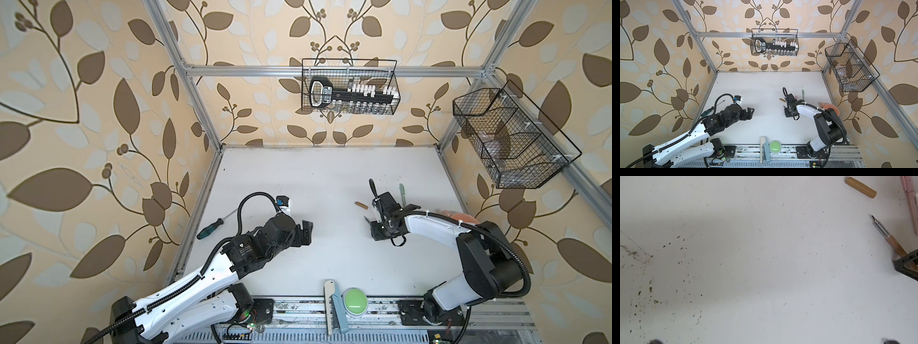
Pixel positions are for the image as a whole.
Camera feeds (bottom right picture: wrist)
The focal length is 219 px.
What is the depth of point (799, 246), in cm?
31.1
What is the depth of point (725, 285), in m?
0.263
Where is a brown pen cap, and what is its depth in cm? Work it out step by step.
Location: (861, 187)
Edge pixels: (844, 177), (875, 195)
Apparent size = sqrt((875 - 844)^2 + (195 - 177)^2) = 36 px
Physical size ≈ 6.3 cm
Depth = focal length * physical size / apparent size = 219 * 6.3 / 36 = 38.3 cm
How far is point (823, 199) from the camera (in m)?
0.353
